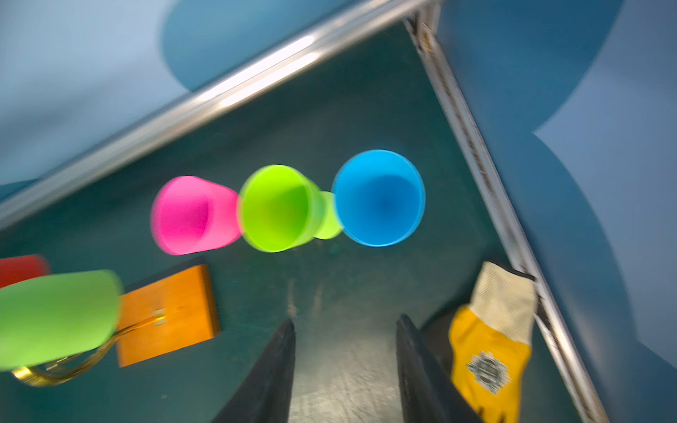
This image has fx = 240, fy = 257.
<question>What is the lateral distance, with direction, from the gripper tips to the yellow glove, in mm? Format: JSON Use signs: + is right.</question>
<answer>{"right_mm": 191}</answer>
